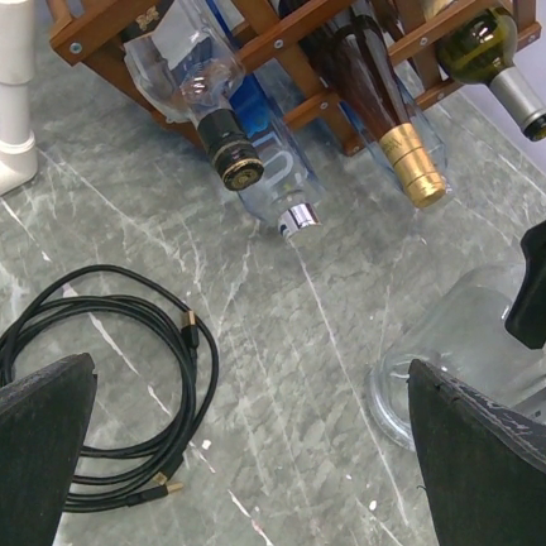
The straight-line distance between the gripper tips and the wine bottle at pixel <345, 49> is 15 inches.
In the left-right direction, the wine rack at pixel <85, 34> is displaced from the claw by 5 inches to the left.
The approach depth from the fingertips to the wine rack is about 11 inches.
